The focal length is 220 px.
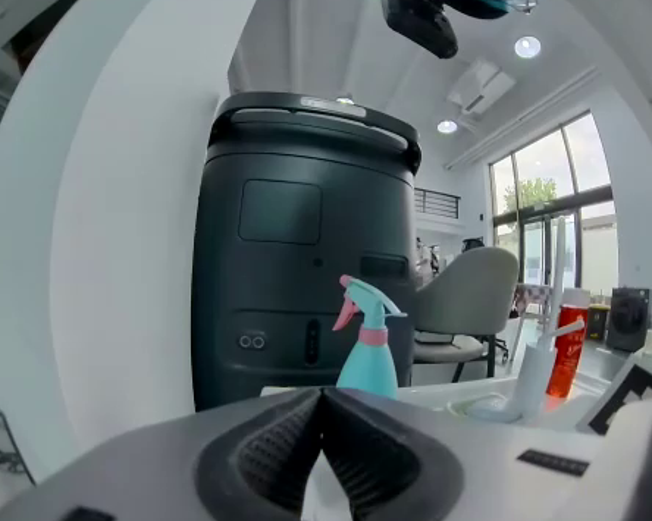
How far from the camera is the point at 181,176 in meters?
0.263

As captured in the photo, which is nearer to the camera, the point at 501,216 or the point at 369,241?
the point at 369,241

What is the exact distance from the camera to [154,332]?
0.216 metres

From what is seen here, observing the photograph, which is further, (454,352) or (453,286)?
(454,352)

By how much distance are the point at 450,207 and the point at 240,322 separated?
6.964 m

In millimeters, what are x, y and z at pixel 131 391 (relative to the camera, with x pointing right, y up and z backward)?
(-205, -133, -161)

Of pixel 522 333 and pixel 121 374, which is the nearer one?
pixel 121 374

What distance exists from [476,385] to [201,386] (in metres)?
0.508

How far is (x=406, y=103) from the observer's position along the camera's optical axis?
4.781 metres

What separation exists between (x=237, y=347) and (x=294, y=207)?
28.0 centimetres

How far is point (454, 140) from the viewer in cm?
562.0

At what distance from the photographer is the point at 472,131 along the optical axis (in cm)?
489.2

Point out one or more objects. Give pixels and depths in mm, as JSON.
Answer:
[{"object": "dark cylindrical machine", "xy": [304, 251], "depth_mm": 404}]

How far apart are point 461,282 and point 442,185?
21.253ft

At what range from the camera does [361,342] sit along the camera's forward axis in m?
0.218

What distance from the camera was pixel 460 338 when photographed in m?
0.791

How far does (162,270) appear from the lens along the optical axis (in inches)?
9.26

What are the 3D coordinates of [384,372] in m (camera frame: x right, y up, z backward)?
(0.062, -0.116, -0.210)
